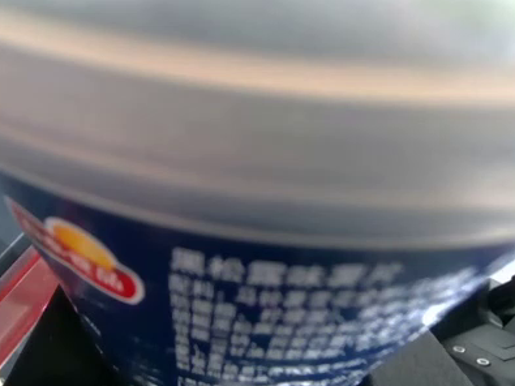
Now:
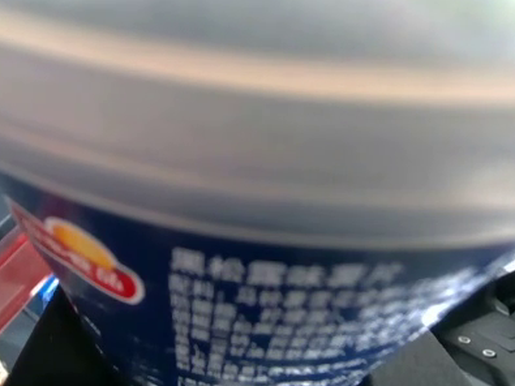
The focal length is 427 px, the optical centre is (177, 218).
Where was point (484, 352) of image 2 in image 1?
[478, 361]
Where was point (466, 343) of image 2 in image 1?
[460, 352]
